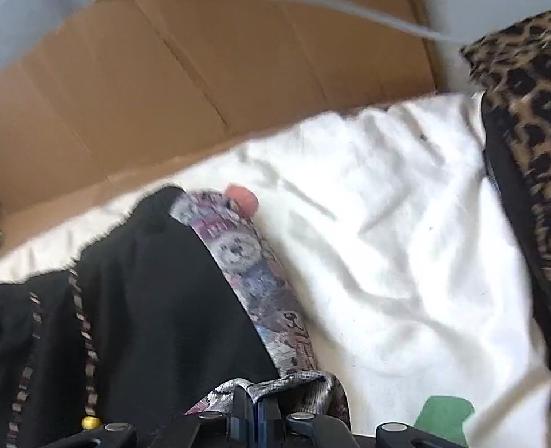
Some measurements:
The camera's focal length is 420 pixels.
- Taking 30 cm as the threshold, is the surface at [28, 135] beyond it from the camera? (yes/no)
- yes
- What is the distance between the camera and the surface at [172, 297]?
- The surface at [172, 297] sits about 27.4 cm away.
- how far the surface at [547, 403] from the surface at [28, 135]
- The distance is about 64.8 cm.
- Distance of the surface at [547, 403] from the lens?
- That's 15.7 cm.
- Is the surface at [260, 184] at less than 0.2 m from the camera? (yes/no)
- no
